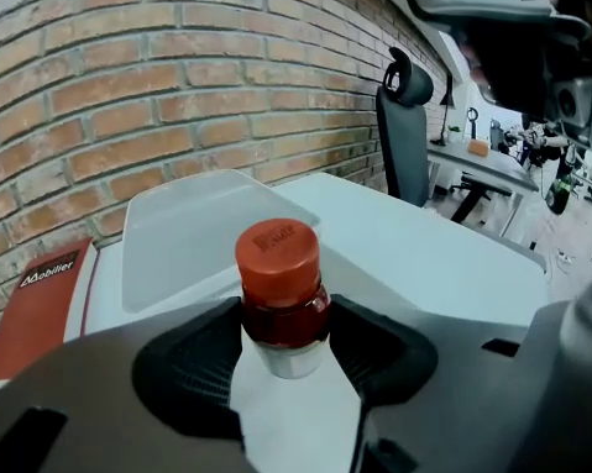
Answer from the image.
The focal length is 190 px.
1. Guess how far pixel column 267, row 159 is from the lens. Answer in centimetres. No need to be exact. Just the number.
42
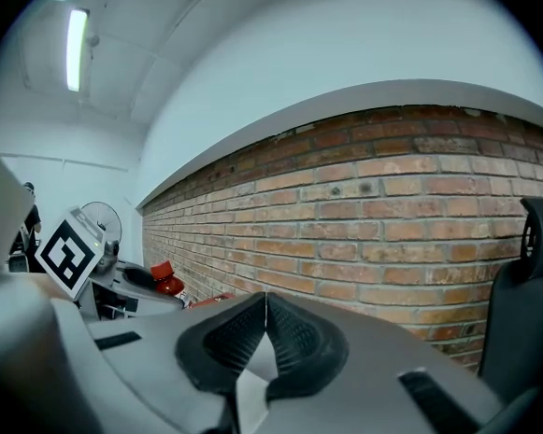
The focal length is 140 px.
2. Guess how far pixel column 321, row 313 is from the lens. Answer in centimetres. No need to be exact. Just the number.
7
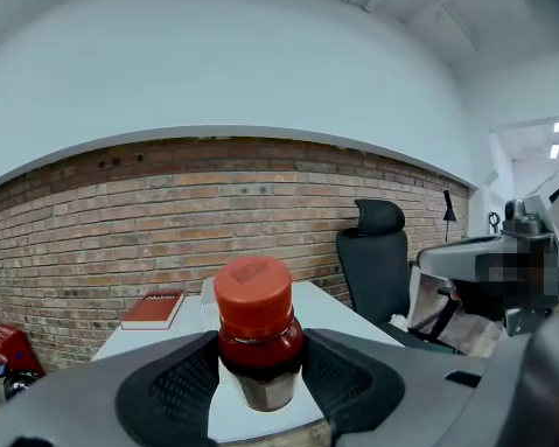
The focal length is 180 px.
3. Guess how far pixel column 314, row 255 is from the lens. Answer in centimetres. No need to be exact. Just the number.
85
